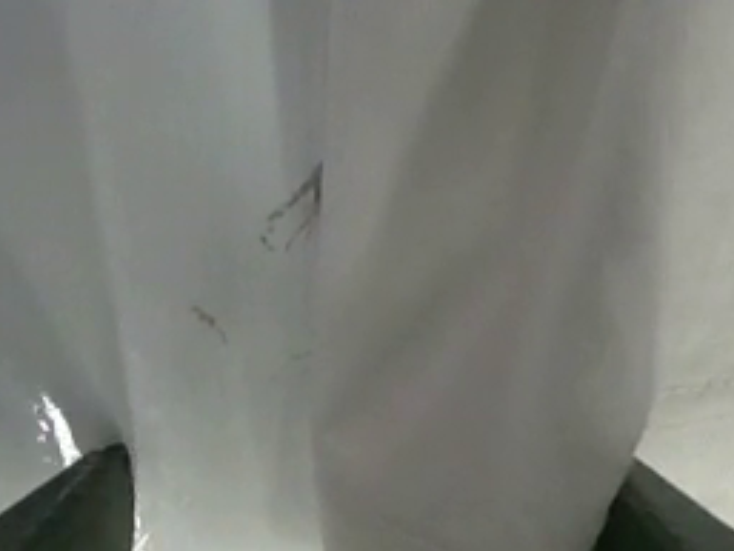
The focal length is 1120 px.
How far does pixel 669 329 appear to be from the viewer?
15.1 cm

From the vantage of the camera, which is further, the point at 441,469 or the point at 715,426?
the point at 715,426

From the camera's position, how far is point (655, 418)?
0.160 meters

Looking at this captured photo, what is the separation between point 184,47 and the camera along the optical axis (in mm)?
118

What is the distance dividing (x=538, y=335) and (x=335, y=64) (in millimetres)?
37

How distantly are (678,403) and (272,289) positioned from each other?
0.063 meters

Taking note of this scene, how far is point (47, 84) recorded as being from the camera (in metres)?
0.118

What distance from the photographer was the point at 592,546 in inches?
5.14

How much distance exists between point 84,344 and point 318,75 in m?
0.044

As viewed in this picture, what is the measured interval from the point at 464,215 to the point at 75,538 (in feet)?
0.180

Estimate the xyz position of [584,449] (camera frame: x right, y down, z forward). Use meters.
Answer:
(0.024, 0.020, 0.125)

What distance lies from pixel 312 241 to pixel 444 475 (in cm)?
3.2

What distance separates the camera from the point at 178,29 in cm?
11.7

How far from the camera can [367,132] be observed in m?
0.121

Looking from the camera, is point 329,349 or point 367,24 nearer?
point 367,24

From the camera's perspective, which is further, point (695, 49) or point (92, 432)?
point (92, 432)

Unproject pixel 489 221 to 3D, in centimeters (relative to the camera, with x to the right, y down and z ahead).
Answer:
(1.4, -0.6, 12.6)

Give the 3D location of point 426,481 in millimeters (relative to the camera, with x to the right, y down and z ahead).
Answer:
(7, 25, 132)

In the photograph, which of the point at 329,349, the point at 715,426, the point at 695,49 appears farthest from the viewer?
the point at 715,426

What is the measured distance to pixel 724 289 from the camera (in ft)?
0.489

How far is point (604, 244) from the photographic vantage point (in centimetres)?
11.8

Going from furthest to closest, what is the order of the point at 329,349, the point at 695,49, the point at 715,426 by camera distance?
the point at 715,426 > the point at 329,349 > the point at 695,49
